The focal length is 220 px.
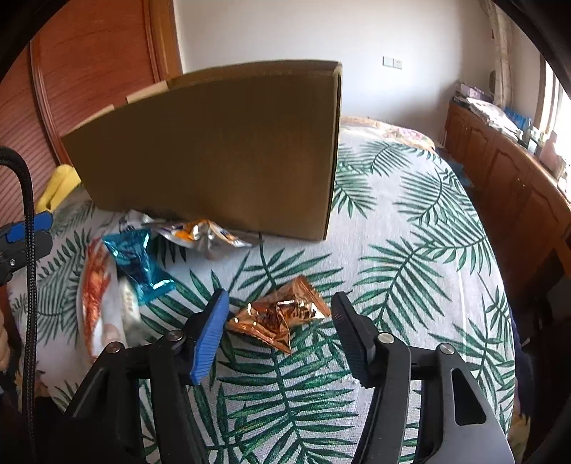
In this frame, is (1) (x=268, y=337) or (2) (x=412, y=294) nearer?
(1) (x=268, y=337)

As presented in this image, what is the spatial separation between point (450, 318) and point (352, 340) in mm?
100

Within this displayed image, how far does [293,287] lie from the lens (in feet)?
0.44

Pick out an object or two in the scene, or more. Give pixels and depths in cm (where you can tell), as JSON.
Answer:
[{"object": "blue foil packet", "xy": [137, 261], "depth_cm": 12.8}, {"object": "palm-leaf cover", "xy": [410, 250], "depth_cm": 15.8}, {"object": "silver-orange wrapper", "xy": [200, 232], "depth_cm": 13.6}, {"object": "crumpled copper foil packet", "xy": [282, 314], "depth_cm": 11.1}, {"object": "wooden cabinet", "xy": [518, 186]}]

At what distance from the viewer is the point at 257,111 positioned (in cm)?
10.1

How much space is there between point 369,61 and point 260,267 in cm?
194.7

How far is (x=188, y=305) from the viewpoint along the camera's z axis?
13.8cm

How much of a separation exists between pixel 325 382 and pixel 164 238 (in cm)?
17.3

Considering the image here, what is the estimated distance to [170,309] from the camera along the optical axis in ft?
0.44

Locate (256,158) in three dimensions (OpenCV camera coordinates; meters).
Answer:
(-0.014, -0.046, 0.124)

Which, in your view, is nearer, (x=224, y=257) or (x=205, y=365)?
(x=205, y=365)

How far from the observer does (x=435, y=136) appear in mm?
1513

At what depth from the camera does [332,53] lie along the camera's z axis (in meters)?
1.27

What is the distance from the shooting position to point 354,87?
146.5 cm

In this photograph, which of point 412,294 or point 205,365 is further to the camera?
point 412,294

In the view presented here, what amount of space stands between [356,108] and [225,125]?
6.434 ft

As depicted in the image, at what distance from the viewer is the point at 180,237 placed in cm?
13.1

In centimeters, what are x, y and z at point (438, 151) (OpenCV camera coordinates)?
(131.4, -70.8, 136.4)
